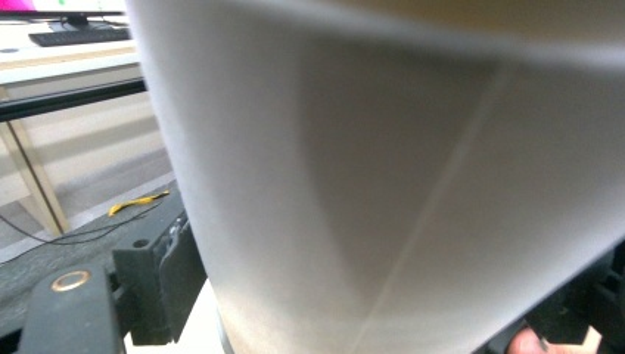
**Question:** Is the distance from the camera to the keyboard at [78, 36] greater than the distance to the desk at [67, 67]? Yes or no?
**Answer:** Yes.

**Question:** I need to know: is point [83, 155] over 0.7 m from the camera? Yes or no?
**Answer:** Yes.

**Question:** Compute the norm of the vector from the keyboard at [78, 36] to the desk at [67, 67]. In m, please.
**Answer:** 0.34 m.

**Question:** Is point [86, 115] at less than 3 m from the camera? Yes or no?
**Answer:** Yes.

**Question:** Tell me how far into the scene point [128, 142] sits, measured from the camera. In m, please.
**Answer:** 1.58 m.

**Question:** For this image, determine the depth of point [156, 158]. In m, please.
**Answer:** 1.82 m.

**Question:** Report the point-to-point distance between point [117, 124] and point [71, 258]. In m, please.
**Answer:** 0.61 m.

